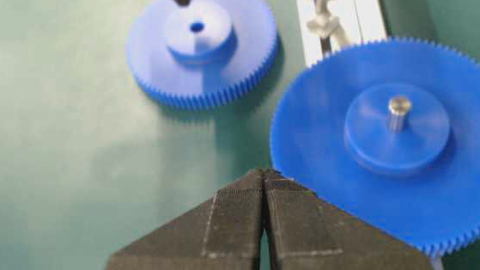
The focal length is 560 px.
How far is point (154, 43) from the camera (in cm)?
43.9
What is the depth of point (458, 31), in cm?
42.2
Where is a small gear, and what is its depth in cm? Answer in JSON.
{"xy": [199, 55], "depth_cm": 41.1}
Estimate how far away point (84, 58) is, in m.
0.46
